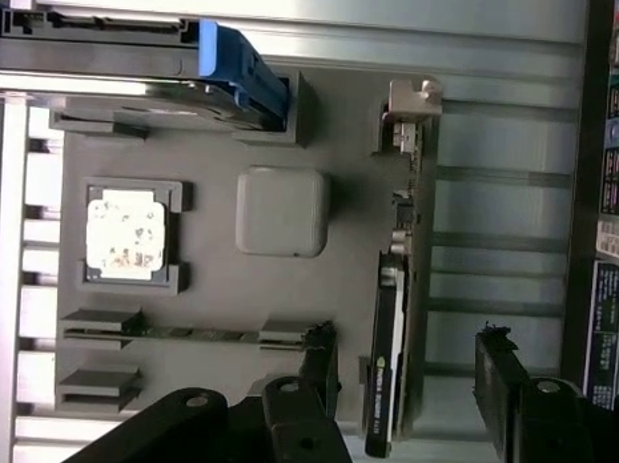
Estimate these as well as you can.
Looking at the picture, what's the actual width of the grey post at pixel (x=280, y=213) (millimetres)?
29 millimetres
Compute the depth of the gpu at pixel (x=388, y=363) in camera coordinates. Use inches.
9.3 inches
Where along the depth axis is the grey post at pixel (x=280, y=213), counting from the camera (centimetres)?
16.7 centimetres
